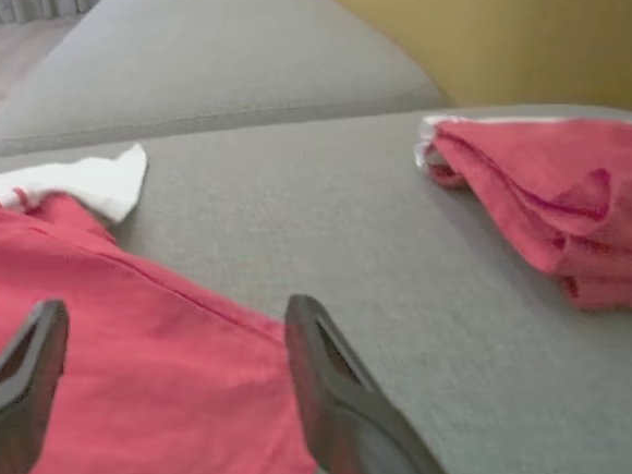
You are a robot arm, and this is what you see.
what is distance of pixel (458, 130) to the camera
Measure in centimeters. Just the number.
30.0
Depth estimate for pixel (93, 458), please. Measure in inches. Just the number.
6.0
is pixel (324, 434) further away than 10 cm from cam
No.
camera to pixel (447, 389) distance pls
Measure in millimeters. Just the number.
205
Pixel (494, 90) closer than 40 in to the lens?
Yes.
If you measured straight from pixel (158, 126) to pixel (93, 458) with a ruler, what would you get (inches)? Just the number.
18.5
